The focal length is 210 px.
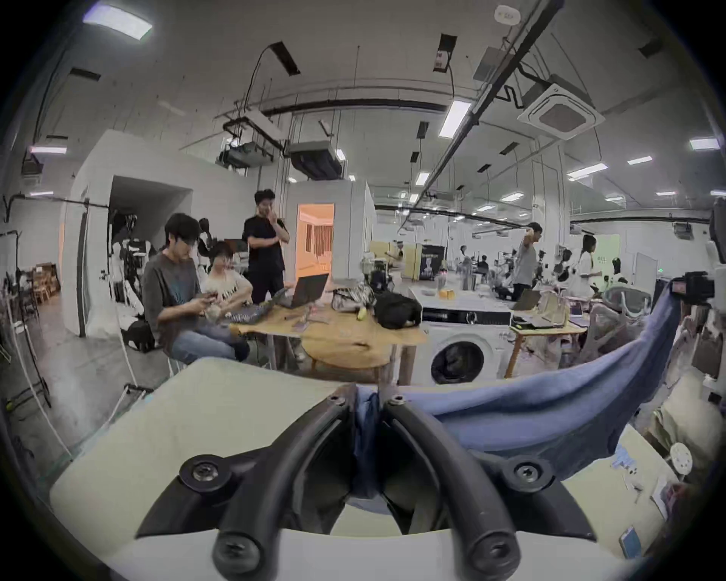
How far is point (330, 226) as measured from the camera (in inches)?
236.75

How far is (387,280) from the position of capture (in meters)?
2.437

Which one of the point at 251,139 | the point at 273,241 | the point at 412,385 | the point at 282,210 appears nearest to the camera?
the point at 412,385

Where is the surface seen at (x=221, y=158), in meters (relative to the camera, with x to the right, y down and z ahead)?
(-3.550, -3.329, 3.955)

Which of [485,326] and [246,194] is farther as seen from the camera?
[246,194]

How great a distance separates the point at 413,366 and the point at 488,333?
1.613 ft

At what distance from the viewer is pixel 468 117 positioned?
2.673m

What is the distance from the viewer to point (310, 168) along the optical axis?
483.2 centimetres

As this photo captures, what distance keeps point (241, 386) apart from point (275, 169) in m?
6.036

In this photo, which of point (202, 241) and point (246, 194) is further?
point (246, 194)

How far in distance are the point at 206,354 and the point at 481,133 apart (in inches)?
314.44

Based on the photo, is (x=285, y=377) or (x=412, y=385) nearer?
(x=285, y=377)

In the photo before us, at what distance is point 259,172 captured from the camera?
4986mm

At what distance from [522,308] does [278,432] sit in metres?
1.720

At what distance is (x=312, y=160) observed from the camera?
4.457m

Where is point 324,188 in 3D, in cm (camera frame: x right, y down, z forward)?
(-112.3, -294.9, 566.5)

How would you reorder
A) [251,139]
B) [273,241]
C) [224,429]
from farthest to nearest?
[251,139]
[273,241]
[224,429]

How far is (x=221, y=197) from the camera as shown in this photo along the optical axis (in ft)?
13.379

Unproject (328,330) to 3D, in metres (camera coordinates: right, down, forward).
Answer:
(-0.170, 0.187, 1.012)

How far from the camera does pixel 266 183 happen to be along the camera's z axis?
5.090 metres

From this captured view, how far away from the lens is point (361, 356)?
1.381 metres

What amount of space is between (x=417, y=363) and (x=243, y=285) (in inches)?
59.73

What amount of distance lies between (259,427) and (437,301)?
3.566ft
